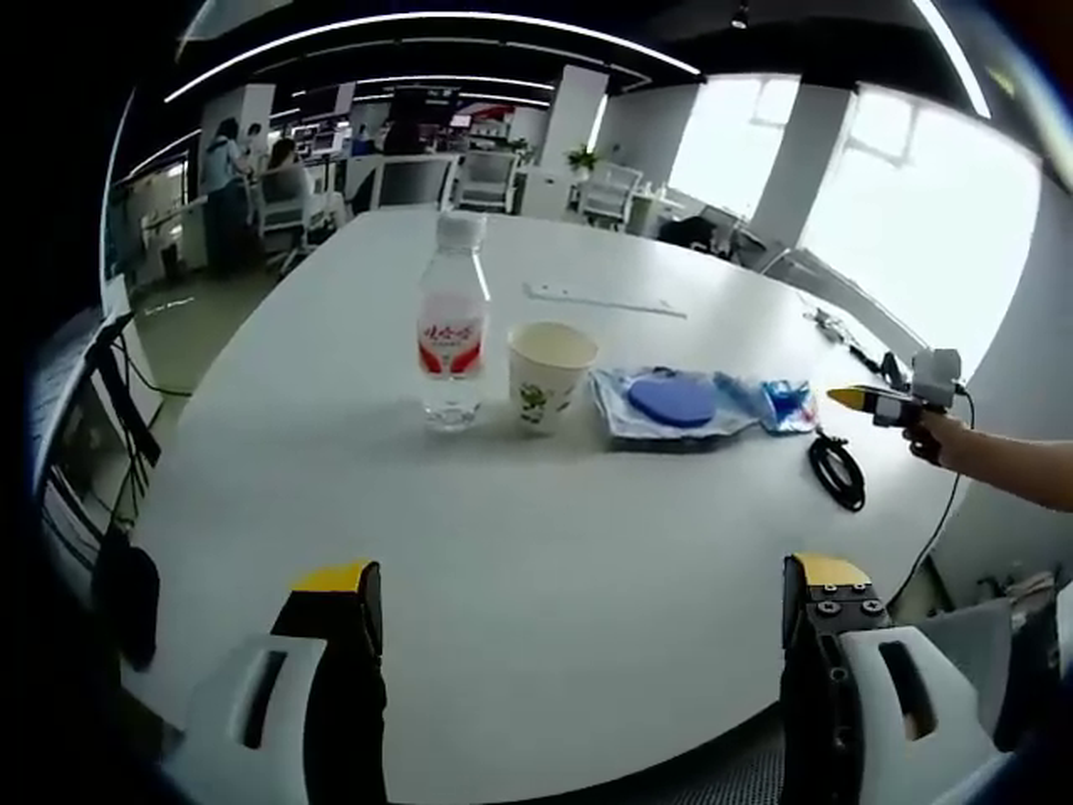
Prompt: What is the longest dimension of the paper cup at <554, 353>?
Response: About 8.8 centimetres, I think.

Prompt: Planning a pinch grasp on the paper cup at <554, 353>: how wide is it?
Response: 5.8 centimetres

